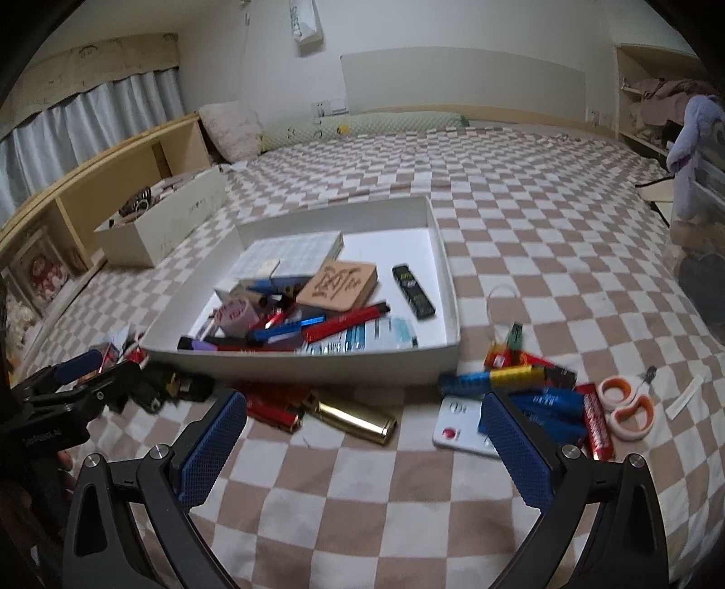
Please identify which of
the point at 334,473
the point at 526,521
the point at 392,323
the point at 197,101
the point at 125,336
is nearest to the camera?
the point at 526,521

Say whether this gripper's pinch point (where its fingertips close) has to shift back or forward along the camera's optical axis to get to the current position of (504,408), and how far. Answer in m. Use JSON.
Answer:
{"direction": "back", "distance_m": 0.040}

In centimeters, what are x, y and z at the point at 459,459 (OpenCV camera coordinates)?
(6.2, 9.7, 15.8)

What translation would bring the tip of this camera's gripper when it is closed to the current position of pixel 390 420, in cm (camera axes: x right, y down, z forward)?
(1.6, 3.9, 5.5)

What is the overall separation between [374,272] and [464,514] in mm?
236

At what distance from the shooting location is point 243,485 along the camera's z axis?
0.159 meters

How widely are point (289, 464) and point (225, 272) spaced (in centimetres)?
32.2

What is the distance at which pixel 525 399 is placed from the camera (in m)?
0.168

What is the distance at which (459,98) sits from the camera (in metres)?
0.919

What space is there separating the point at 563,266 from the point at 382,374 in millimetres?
265

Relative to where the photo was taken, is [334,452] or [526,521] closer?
[526,521]

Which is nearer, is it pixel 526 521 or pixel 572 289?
pixel 526 521

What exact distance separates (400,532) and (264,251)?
36.7cm

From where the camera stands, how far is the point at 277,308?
0.942 feet

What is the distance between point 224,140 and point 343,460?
1.207 m

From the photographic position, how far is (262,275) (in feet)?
1.054

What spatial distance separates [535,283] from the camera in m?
0.266

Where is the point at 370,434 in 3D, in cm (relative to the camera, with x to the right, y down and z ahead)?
(0.4, 8.5, 18.0)

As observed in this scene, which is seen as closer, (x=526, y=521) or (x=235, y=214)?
(x=526, y=521)

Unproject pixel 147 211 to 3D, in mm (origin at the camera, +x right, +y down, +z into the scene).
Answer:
(-478, -218, 445)

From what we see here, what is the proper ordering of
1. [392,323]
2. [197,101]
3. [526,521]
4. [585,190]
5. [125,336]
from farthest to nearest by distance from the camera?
[197,101]
[585,190]
[125,336]
[392,323]
[526,521]

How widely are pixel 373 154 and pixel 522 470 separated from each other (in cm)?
85.6

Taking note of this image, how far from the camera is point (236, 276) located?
1.117ft

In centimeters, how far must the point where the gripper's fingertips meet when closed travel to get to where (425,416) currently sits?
8.3

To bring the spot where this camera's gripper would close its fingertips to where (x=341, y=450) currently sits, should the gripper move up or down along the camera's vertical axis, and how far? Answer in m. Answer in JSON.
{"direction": "down", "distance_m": 0.060}

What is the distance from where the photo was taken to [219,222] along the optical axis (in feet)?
1.879

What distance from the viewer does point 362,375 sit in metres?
0.199
